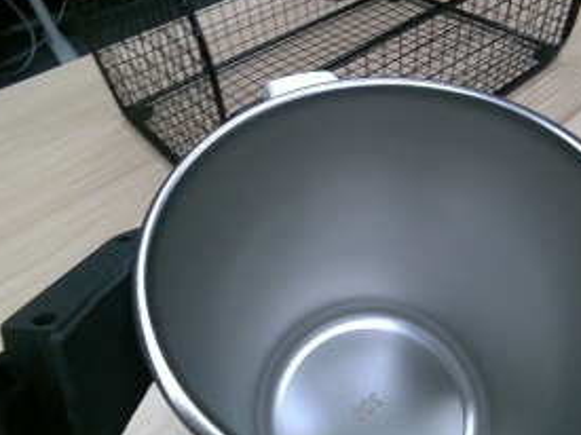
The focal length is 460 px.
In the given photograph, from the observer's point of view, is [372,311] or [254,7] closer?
[372,311]

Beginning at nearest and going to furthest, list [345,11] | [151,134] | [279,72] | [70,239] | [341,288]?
1. [341,288]
2. [70,239]
3. [151,134]
4. [279,72]
5. [345,11]

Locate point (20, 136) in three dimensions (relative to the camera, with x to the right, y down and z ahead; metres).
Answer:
(-0.214, -0.065, 0.394)

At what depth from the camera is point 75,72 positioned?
1.496 feet

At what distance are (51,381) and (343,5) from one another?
0.51 m

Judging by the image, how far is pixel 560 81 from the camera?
361mm

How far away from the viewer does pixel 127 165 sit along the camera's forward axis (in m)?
0.35

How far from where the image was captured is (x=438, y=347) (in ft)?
0.36

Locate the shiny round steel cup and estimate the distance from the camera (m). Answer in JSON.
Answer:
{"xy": [406, 286], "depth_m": 0.115}

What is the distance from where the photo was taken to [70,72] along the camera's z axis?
1.499 feet

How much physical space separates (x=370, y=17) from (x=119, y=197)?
31.1 cm

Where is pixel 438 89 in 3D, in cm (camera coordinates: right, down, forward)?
(3.1, -2.7, 9.3)

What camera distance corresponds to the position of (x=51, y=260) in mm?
298

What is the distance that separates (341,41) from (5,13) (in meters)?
2.00

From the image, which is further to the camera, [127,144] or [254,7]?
[254,7]

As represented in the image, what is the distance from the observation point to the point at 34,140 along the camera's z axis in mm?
388

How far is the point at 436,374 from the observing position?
0.11 meters

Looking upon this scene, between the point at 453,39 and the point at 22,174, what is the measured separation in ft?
1.25
